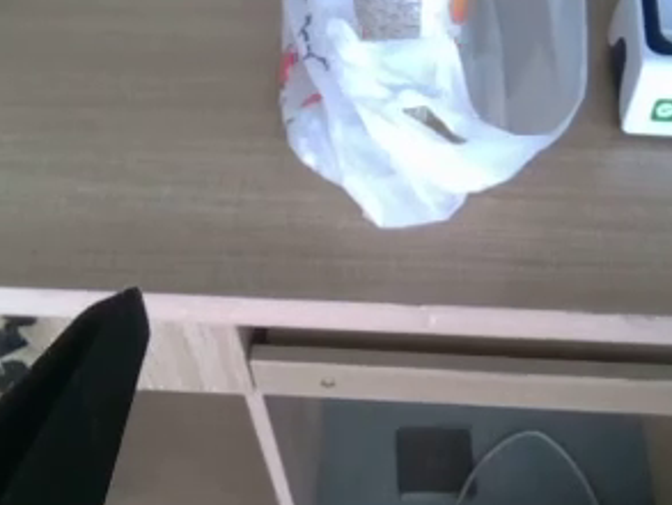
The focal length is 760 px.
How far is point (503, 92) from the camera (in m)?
0.502
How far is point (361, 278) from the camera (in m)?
0.441
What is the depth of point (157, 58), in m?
0.551
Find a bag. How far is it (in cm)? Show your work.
Location: (496, 83)
Opposite edges: (280, 71), (585, 71)
Span in the image = 585 − 280 = 305 px
Actual span ≈ 19.7 cm
Distance from the camera = focal length × actual span ÷ span in the image = 760 × 19.7 ÷ 305 = 49.1 cm
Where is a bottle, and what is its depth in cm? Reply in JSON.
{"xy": [395, 17], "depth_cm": 42.6}
